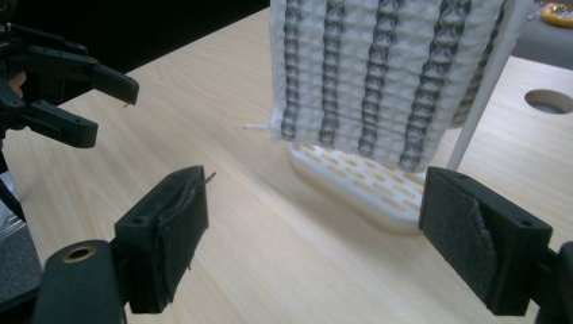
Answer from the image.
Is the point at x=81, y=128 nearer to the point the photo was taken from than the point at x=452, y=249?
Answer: nope
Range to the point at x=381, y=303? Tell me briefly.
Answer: The camera is separated from the point at x=381, y=303 by 219 mm.
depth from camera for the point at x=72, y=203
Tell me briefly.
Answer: The estimated depth of the point at x=72, y=203 from the camera is 323 mm.
